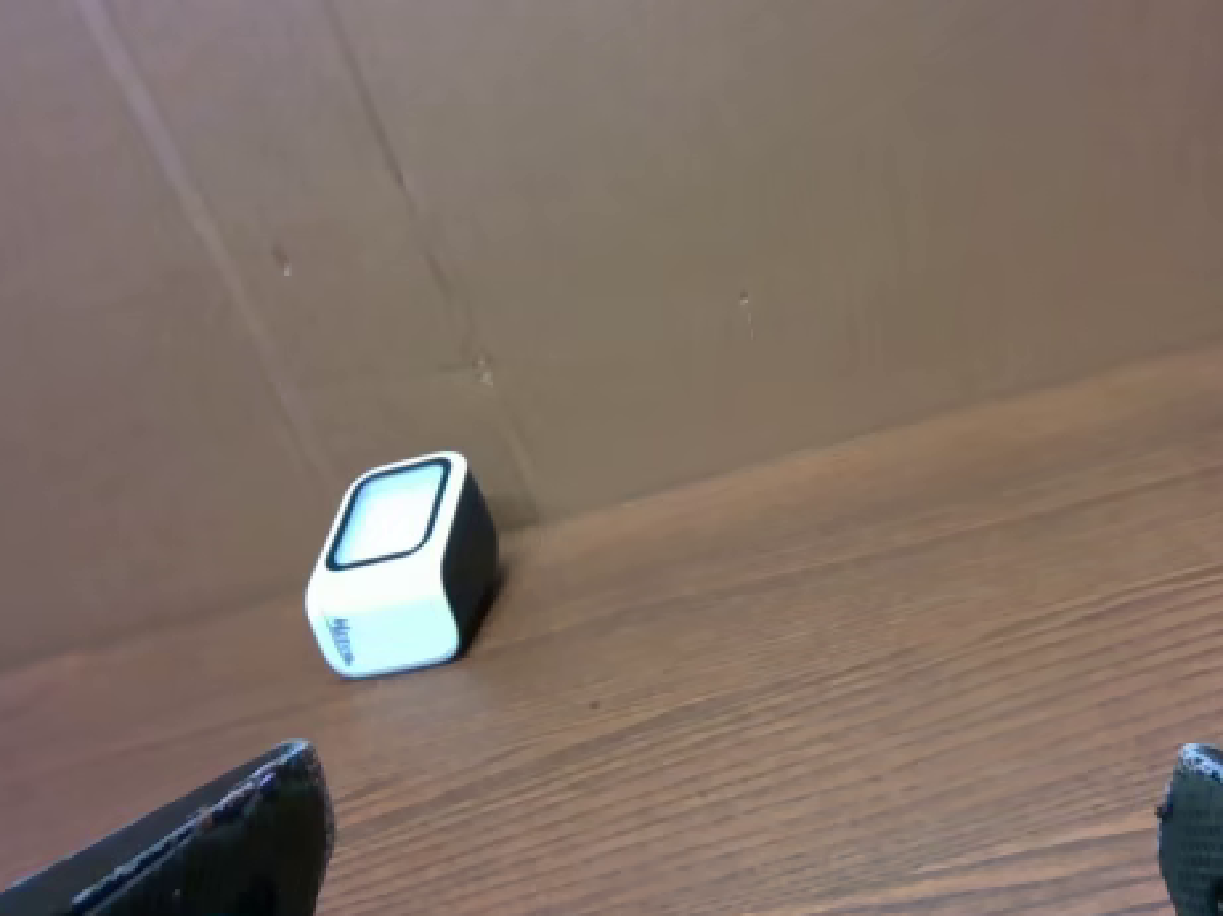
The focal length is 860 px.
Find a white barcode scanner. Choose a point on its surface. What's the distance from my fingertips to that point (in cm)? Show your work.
Where the fingertips would meet: at (738, 789), depth ≈ 9.5 cm
White barcode scanner: at (404, 574), depth ≈ 49.3 cm
Forward = object depth - fingertip depth = 49.3 - 9.5 = 39.8 cm
Right of the fingertips ≈ -19.2 cm
Down from the fingertips ≈ 2.3 cm
Total distance = √(forward² + right² + down²) = √(39.8² + (-19.2)² + 2.3²) = 44.2 cm
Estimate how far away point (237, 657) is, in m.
0.594
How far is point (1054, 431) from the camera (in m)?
0.555
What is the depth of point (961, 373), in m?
0.622
